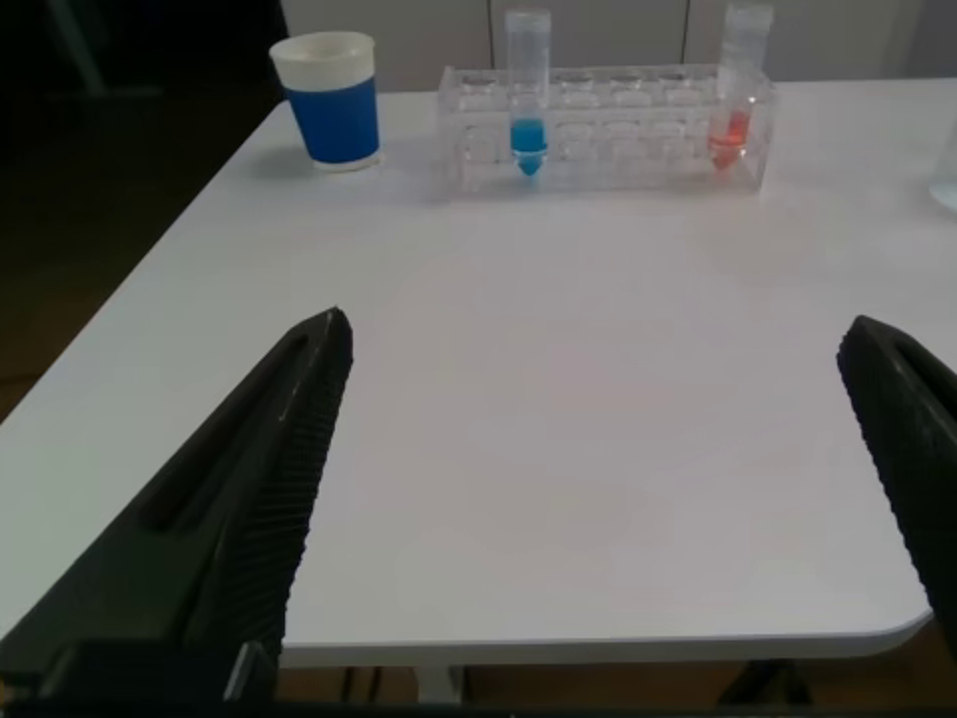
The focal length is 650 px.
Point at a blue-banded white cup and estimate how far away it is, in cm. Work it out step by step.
Position in the image: (321, 60)
Endpoints: (292, 103), (374, 99)
Apparent size = sqrt((374 - 292)^2 + (103 - 99)^2) = 82 px
Actual size: about 6.1 cm
Distance from the camera = focal length * actual size / apparent size = 650 * 6.1 / 82 = 48.4 cm
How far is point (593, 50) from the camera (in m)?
1.316
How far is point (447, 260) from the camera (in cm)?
42.3
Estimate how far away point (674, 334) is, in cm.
35.9
